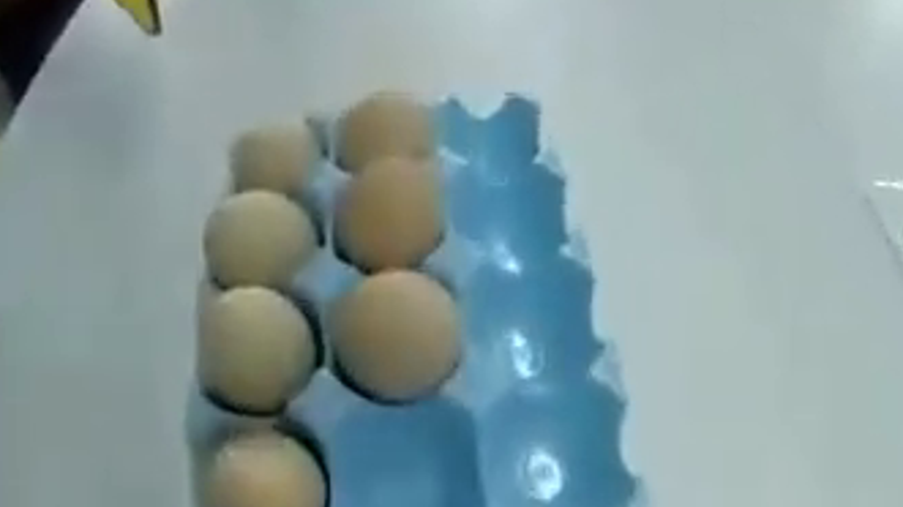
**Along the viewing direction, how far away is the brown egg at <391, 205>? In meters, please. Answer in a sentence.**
The brown egg at <391, 205> lies at roughly 0.194 meters from the camera.

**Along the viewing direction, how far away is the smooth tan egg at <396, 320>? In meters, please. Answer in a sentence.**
The smooth tan egg at <396, 320> lies at roughly 0.167 meters from the camera.

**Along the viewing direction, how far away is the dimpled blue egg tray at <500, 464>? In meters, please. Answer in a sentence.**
The dimpled blue egg tray at <500, 464> lies at roughly 0.172 meters from the camera.

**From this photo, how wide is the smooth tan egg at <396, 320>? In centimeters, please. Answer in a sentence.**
A gripper closing on the smooth tan egg at <396, 320> needs an opening of about 3.9 centimeters.

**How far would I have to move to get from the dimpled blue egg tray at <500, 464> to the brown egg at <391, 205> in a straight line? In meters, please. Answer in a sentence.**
Measured point to point, the dimpled blue egg tray at <500, 464> and the brown egg at <391, 205> are 0.094 meters apart.

